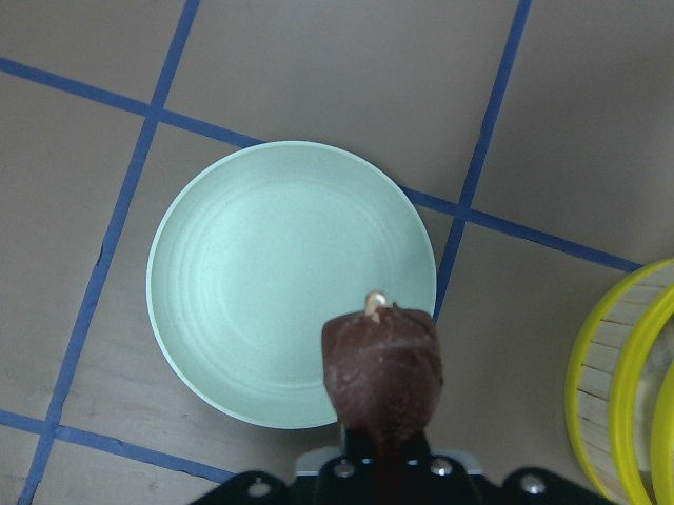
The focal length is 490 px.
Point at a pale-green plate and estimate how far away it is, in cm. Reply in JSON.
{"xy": [275, 244], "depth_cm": 35.8}
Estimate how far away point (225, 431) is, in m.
0.36
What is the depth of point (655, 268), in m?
0.36
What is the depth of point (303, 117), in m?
0.36
